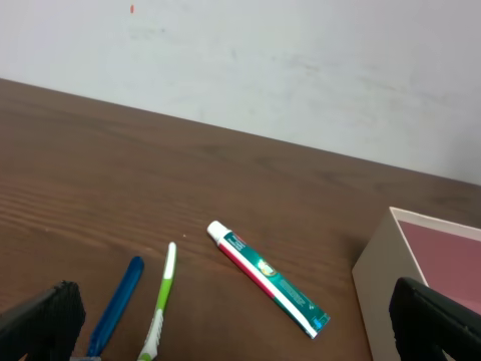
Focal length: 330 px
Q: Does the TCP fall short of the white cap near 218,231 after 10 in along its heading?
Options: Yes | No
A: No
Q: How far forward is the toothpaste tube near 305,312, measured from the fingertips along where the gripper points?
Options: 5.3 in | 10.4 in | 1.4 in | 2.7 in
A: 5.3 in
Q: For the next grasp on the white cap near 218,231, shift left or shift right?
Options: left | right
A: left
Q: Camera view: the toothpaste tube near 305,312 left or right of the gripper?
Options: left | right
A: right
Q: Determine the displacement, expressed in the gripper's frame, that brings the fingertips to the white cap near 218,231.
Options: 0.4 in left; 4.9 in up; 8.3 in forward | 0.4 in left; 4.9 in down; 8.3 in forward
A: 0.4 in left; 4.9 in down; 8.3 in forward
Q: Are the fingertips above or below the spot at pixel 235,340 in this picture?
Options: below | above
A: above
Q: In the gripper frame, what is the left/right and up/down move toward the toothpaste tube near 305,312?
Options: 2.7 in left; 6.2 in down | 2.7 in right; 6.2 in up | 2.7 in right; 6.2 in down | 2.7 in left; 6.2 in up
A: 2.7 in right; 6.2 in down
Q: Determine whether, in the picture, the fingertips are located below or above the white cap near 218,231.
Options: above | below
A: below
